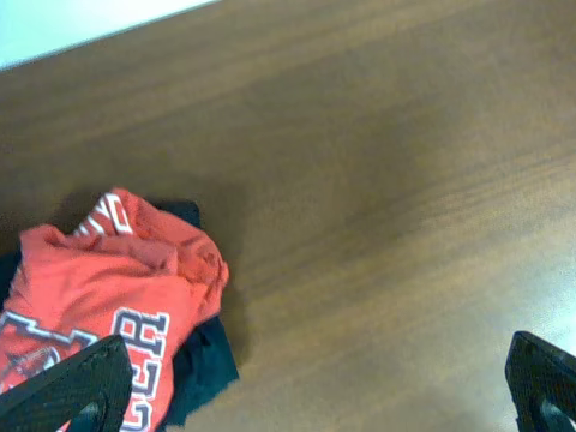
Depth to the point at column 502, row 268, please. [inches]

Close to 17.9 inches.

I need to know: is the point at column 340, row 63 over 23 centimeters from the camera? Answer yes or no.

yes

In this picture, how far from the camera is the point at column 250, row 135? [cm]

It's 51.9 centimeters away.

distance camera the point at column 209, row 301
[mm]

About 428 millimeters from the camera.

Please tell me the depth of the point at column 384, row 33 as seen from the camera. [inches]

21.4 inches.

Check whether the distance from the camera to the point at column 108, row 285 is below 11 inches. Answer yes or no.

no

